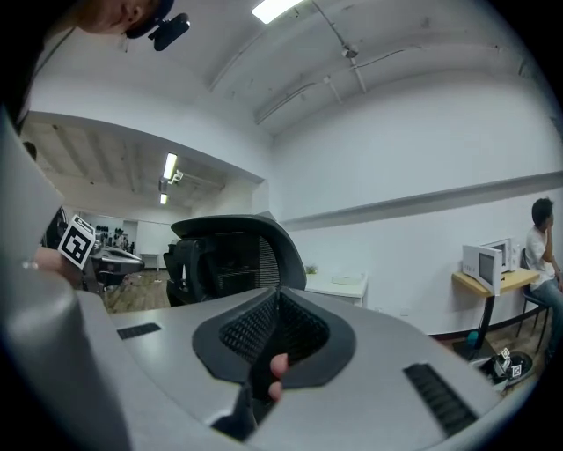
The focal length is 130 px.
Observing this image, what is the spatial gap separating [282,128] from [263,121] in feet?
1.21

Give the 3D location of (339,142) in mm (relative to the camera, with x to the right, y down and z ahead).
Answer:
(717, -1008, 1429)

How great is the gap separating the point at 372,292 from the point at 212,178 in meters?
4.44

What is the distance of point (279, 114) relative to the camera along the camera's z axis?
1.81 m

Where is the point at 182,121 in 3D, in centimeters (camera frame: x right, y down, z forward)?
(-111.6, -114.2, 107.0)

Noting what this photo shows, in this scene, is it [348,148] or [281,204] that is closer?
[348,148]

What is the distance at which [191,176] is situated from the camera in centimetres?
295.1

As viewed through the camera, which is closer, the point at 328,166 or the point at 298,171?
the point at 328,166

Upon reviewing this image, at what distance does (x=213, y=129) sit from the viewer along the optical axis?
1.37 meters

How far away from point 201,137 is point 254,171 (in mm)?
843

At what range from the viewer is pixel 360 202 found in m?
1.24

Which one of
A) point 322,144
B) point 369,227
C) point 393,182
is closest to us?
point 393,182

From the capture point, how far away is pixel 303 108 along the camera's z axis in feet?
5.50

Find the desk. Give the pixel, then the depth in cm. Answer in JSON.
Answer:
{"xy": [339, 283], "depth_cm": 112.3}

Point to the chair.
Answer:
(233,255)

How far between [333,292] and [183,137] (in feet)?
6.87

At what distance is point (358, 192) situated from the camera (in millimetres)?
1255

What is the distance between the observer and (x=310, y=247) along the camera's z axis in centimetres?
173.8

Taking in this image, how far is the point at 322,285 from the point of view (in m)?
1.12
